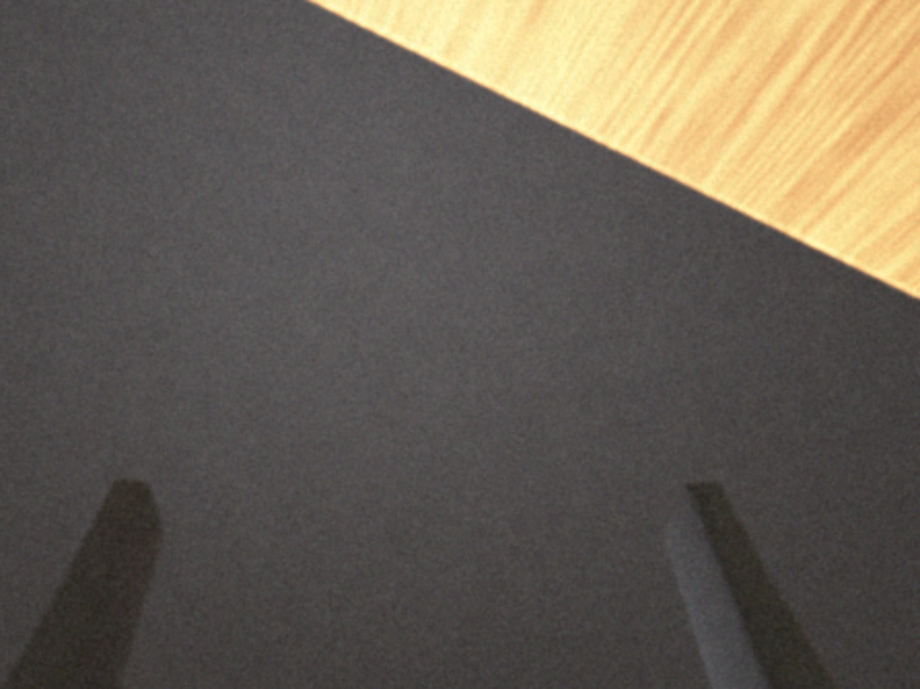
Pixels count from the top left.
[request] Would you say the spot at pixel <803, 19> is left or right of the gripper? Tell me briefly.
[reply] Hmm, right.
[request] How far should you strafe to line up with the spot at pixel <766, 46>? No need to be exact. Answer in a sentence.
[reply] It comes to 82 mm to the right.
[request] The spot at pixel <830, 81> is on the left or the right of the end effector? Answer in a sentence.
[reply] I'd say right.
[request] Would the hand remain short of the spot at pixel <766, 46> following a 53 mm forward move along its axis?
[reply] Yes.
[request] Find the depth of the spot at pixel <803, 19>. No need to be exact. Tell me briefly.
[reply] 160 mm from the camera.
